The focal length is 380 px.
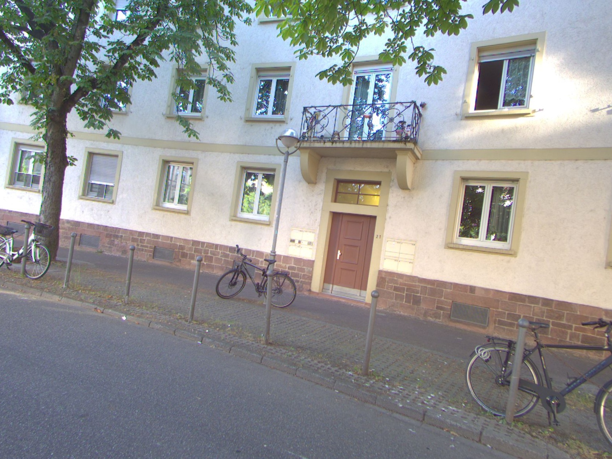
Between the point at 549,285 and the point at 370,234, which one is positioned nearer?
the point at 549,285

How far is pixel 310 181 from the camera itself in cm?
1056

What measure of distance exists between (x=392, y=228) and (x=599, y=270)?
13.9 ft

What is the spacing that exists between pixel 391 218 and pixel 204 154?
250 inches

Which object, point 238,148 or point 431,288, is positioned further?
point 238,148

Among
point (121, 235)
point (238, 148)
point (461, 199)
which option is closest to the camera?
point (461, 199)

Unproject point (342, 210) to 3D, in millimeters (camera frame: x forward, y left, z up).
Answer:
(10381, -978, 501)

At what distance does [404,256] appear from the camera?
9.53 metres

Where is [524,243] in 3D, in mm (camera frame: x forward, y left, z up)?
(8250, -4697, -302)

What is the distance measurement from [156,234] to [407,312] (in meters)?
8.34

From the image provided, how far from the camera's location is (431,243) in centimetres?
922

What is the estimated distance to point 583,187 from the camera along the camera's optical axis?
25.7 feet

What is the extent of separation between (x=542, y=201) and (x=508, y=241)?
3.44ft

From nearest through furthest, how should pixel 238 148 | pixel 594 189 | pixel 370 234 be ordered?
pixel 594 189, pixel 370 234, pixel 238 148

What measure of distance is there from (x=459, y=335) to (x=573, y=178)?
3869 mm

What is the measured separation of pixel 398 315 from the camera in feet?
30.0

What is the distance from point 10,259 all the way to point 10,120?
9.00m

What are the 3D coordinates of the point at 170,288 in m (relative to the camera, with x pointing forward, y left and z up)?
(8.57, 3.11, -1.30)

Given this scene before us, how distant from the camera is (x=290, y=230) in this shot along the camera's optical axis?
10963mm

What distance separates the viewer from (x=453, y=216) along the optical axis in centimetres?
903

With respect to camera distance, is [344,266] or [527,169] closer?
[527,169]

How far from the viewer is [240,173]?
38.5 ft

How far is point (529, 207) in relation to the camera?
829 cm
